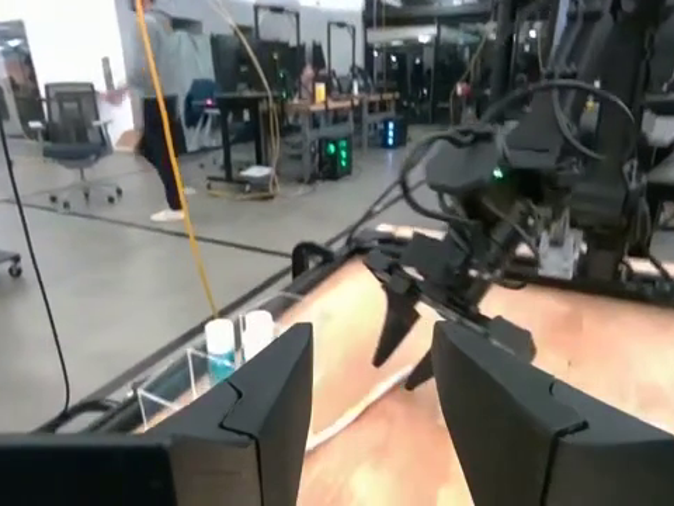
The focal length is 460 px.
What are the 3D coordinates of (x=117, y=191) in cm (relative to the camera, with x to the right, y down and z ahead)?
(-214.9, -59.7, 438.8)

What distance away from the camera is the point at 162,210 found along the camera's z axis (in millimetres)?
4045

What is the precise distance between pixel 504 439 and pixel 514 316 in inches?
21.24

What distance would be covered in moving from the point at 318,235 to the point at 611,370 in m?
2.955

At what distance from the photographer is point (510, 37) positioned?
1241 mm

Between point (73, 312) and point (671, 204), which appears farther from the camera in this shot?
point (73, 312)

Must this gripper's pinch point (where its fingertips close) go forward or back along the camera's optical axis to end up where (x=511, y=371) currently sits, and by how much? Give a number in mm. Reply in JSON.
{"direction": "back", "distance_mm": 32}

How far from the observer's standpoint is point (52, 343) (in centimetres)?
203.9

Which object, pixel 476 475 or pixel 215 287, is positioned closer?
pixel 476 475

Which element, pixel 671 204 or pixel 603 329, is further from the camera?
pixel 671 204

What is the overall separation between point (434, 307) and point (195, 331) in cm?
191.5

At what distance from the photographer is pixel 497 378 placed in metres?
0.075

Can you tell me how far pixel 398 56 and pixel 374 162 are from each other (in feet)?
4.290

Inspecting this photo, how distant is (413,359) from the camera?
0.489 metres

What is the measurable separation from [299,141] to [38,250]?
2.780 m

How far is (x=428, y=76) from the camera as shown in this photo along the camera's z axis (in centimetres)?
565.8

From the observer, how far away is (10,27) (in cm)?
496.5

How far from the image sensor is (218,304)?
2415mm

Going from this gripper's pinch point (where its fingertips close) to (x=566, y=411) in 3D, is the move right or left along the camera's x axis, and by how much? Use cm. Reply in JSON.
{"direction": "right", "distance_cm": 2.4}

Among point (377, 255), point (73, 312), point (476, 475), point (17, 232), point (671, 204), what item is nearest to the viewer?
point (476, 475)

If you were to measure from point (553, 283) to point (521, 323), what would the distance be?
129 mm

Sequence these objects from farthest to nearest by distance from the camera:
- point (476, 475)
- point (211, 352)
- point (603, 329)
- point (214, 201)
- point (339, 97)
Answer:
point (339, 97) > point (214, 201) > point (603, 329) > point (211, 352) > point (476, 475)

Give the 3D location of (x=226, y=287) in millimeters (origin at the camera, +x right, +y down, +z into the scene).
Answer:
(-634, 197, 2597)

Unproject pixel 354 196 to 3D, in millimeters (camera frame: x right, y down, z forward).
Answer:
(164, -543, 4364)

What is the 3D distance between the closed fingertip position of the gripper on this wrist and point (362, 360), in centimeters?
39.1

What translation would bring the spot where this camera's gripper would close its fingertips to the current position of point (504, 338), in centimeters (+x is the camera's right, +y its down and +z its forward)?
(12.6, 4.8, 25.6)

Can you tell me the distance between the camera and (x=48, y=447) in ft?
0.114
